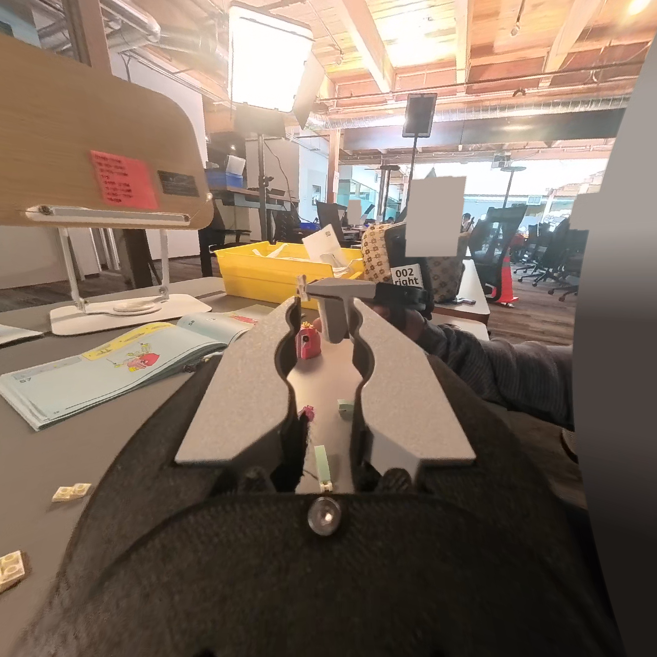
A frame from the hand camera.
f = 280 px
### How much distance separates the camera from the surface at 420,293? Tell me briefly.
It's about 27.3 cm away.

### The surface at 429,22 is further than the surface at 558,516 by how much? Tell me briefly.
Approximately 375.2 cm.

### The surface at 106,81 vs the surface at 579,62, which is nearer the lens? Tell me briefly.
That would be the surface at 106,81.

### Can you see whether the surface at 432,432 or the surface at 196,214 is farther from the camera? Tell me briefly.
The more distant is the surface at 196,214.

### Say the depth of the yellow bin at pixel 270,270. Tell me briefly.
I'd say 57.4 cm.

### I'm wondering how far the surface at 432,432 is from the yellow bin at pixel 270,270. Tell me briefly.
54.6 cm or so.

